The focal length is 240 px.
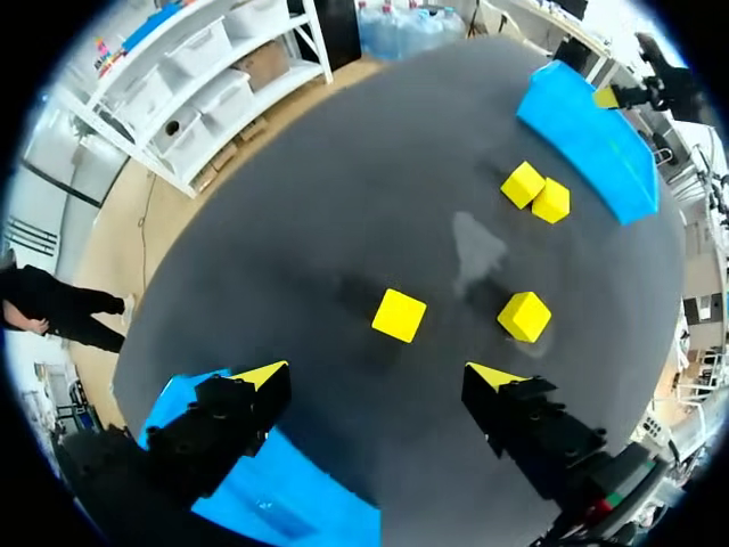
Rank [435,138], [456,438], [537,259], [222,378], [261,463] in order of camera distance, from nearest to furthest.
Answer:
[222,378] → [261,463] → [456,438] → [537,259] → [435,138]

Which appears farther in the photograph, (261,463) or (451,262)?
(451,262)

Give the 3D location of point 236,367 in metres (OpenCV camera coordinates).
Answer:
(-0.133, 0.084, 0.189)

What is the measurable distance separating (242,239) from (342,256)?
10.7 cm

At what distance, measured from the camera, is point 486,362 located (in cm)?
18.3

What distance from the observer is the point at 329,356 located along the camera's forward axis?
19.0cm

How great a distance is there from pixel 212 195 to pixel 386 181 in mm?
203

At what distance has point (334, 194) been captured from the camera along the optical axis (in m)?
0.214

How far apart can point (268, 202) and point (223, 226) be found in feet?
0.188

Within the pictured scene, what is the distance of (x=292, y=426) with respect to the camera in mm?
180

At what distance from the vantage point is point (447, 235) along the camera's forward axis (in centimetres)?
20.3

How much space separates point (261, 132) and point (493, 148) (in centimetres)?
139.9

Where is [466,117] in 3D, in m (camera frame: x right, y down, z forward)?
(0.109, -0.193, 0.226)

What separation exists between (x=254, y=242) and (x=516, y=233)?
0.253 meters

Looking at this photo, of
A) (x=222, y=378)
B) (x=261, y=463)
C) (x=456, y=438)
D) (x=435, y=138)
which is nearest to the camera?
(x=222, y=378)

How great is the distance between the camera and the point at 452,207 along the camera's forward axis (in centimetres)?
20.7

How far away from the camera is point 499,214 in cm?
20.4

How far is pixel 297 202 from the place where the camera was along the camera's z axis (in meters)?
0.214

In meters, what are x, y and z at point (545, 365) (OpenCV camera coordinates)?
(0.164, 0.084, 0.179)

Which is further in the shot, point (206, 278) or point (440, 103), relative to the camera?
point (440, 103)

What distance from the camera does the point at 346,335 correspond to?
193 millimetres

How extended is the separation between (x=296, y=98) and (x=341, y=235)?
151.3 cm
